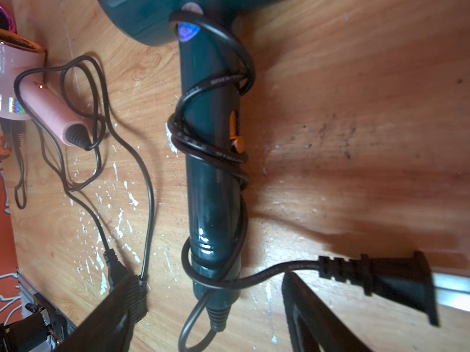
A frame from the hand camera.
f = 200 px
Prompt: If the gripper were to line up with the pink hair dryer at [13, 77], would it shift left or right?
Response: It's left for the pink hair dryer at [13, 77].

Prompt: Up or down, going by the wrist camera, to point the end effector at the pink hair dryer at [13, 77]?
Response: Go up to aim at the pink hair dryer at [13, 77].

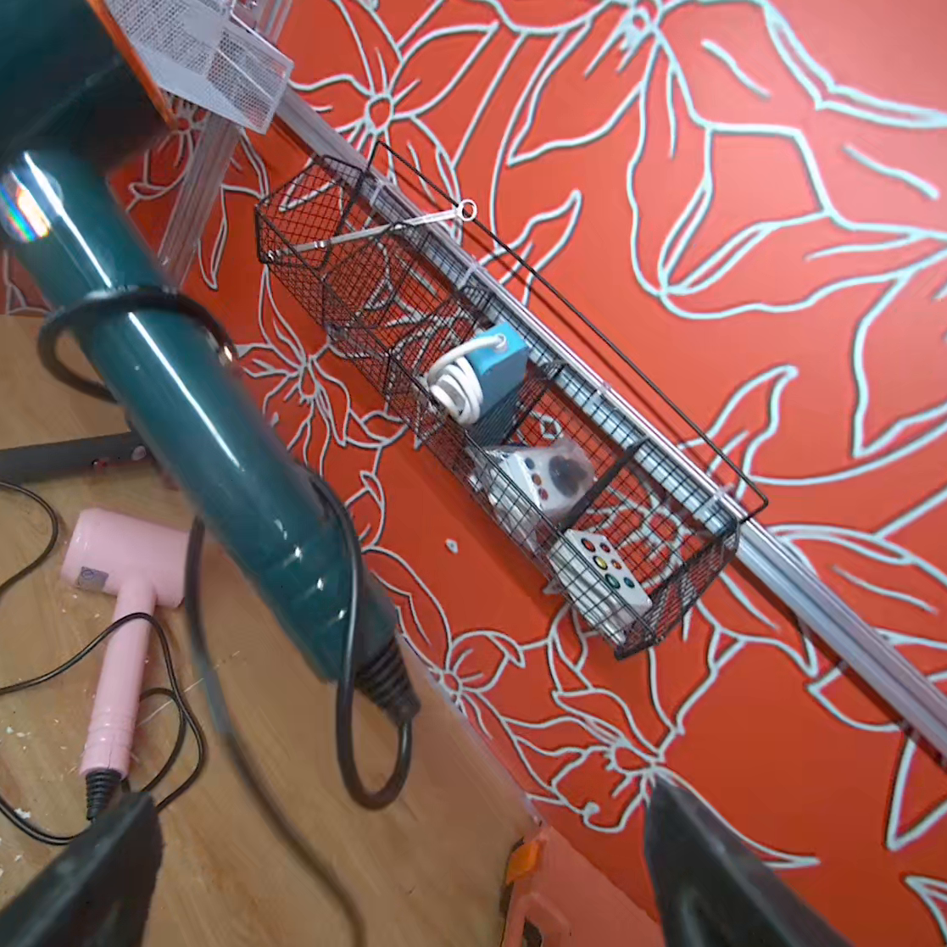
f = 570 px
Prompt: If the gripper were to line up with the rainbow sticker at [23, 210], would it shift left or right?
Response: It's left for the rainbow sticker at [23, 210].

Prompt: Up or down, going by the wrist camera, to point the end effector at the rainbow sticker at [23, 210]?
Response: Go up to aim at the rainbow sticker at [23, 210].

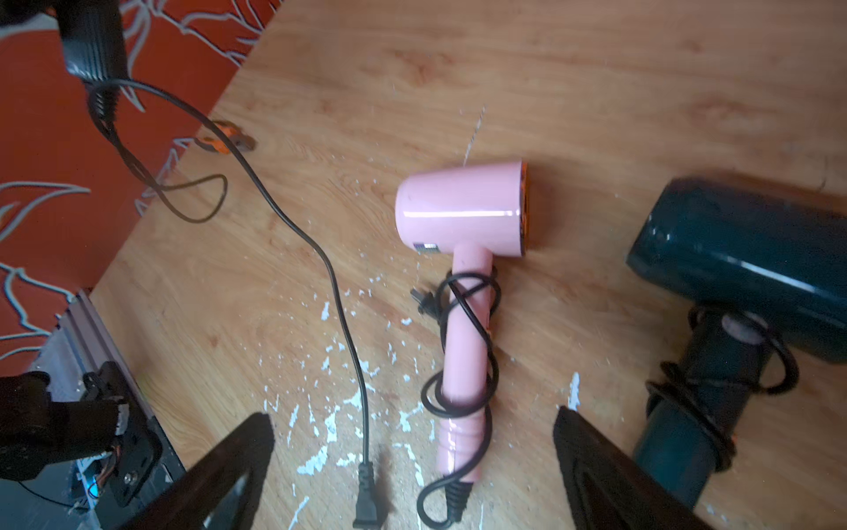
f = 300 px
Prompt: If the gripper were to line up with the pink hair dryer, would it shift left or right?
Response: It's right for the pink hair dryer.

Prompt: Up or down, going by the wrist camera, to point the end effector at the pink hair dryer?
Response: Go up to aim at the pink hair dryer.

